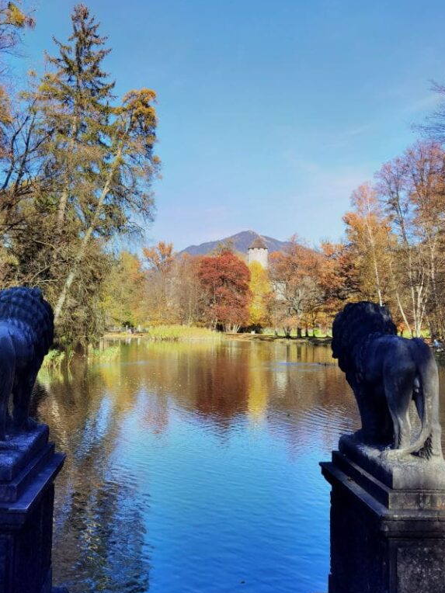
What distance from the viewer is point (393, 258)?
88.6 feet

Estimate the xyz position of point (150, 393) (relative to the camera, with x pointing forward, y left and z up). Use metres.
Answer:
(13.34, 1.82, -2.44)

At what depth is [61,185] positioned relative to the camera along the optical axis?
17845 millimetres

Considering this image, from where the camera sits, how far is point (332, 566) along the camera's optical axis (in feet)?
10.3

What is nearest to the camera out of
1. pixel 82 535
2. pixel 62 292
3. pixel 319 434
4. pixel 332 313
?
pixel 82 535

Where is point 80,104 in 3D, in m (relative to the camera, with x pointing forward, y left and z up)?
(20.22, 5.58, 7.55)

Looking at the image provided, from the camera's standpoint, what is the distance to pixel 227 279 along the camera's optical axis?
49.8m

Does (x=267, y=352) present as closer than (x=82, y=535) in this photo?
No

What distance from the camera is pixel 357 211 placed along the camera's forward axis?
3097cm

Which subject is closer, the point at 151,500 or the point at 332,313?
the point at 151,500

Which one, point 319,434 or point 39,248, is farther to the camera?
point 39,248

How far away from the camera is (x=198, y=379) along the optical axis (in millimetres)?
16383

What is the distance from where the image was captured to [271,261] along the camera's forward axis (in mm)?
50035

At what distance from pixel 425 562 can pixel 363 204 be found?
1151 inches

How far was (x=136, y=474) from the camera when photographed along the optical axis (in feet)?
22.7

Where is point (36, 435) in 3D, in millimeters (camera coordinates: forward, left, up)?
(2803, 990, -734)

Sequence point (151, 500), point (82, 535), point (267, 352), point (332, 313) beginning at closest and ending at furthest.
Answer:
point (82, 535), point (151, 500), point (267, 352), point (332, 313)

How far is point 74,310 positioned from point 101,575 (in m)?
15.5

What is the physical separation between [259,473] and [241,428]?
2.66 m

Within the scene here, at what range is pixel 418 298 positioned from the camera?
22433mm

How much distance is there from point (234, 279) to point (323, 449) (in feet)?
137

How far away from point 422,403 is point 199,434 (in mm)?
7114

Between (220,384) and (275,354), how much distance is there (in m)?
12.8
